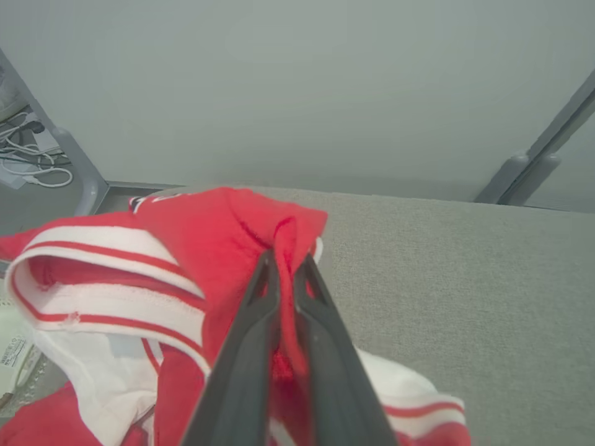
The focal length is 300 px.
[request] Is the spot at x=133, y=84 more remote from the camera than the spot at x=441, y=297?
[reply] Yep
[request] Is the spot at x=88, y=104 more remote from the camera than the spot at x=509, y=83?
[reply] Yep
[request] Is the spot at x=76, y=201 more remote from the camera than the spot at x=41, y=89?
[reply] Yep
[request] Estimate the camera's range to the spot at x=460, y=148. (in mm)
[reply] 591 millimeters
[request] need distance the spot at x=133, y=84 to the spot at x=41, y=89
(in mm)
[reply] 184 millimeters
